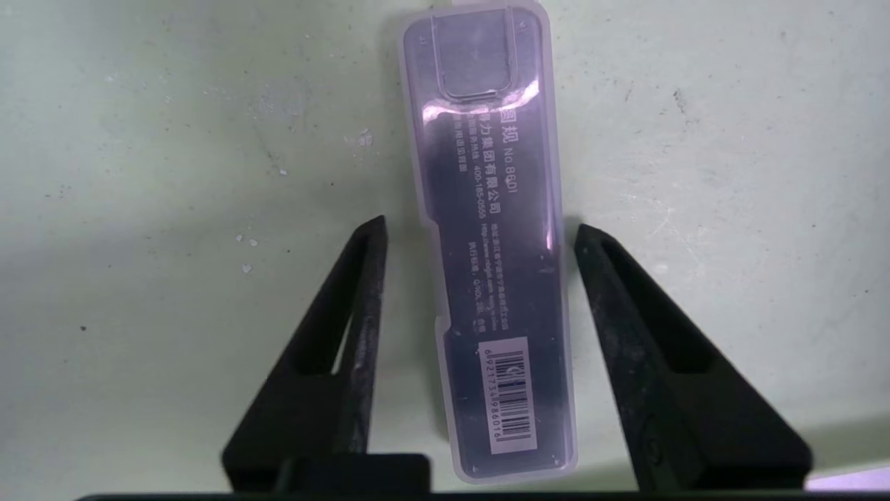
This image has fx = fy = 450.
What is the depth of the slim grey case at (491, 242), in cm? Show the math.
Physical span ≈ 3.2 cm
Opposite edges: (438, 246), (562, 237)
Span in the image = √((562 - 438)² + (246 - 237)²) = 124 px
Depth = focal length · physical span / span in the image = 450 · 3.2 / 124 = 11.6 cm
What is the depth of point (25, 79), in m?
0.12
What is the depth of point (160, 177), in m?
0.12
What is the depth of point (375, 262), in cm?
11.8
